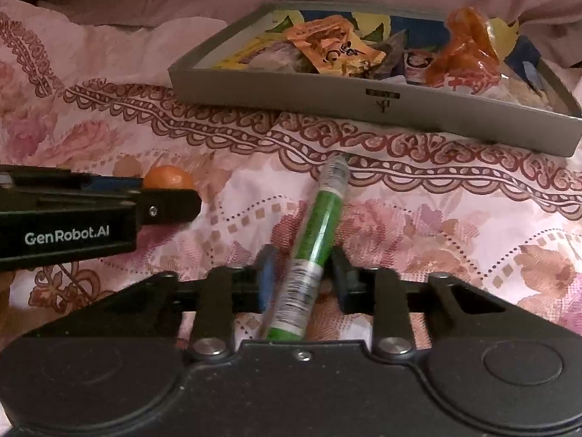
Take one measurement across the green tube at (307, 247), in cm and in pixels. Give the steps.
Real size ≈ 1.5 cm
Edge pixels: (294, 244), (329, 254)
Size in pixels = √((329 - 294)² + (254 - 244)²) = 36 px
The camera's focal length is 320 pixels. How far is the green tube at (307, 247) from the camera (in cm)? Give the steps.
Distance from the camera = focal length · real size / size in pixels = 320 · 1.5 / 36 = 13.3 cm
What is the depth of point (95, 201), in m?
0.10
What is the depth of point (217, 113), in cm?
26.7
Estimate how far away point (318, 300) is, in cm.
12.6
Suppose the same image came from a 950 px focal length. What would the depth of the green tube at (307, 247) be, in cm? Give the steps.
Distance from the camera = focal length · real size / size in pixels = 950 · 1.5 / 36 = 39.6 cm
